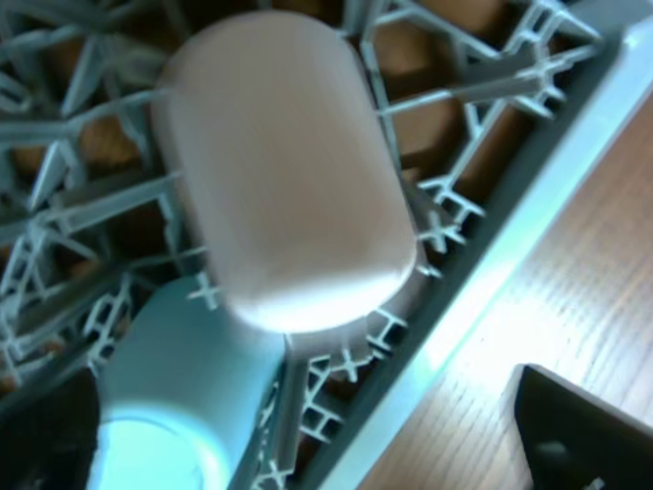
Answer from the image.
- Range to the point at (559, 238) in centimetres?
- Around 22.8 cm.
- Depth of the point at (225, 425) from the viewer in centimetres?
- Around 14.6 cm.
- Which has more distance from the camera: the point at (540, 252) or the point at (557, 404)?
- The point at (540, 252).
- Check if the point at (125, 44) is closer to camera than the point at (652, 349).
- Yes.
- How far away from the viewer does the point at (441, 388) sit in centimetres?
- Around 25.5 cm.
